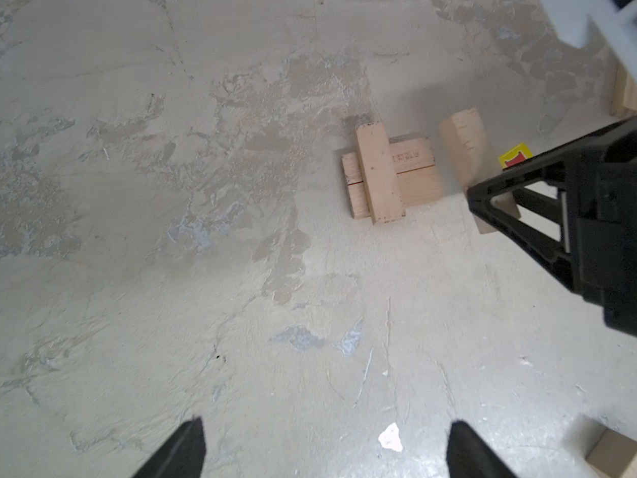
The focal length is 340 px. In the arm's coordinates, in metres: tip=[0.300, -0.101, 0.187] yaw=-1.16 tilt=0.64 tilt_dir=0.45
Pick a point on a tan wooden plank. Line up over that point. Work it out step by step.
Tan wooden plank: at (387, 208)
Where the gripper would land: (329, 324)
Gap right in the picture ≈ 0.044 m
Gap up in the picture ≈ 0.081 m
Picture right, in the arm's axes = (cos(yaw), sin(yaw)) = (cos(-1.16), sin(-1.16)) = (0.399, -0.917)
Picture up, in the arm's axes = (-sin(yaw), cos(yaw)) = (0.917, 0.399)
Move = gap right * picture right + gap up * picture up = 0.044 * (0.399, -0.917) + 0.081 * (0.917, 0.399) = (0.092, -0.008) m
Target = tip + move = (0.300, -0.101) + (0.092, -0.008) = (0.392, -0.109) m
Distance to move = sqrt(0.092^2 + (-0.008)^2) = 0.092 m
Lined up before the move (within 0.02 m)? 0.092 >= 0.02, so no
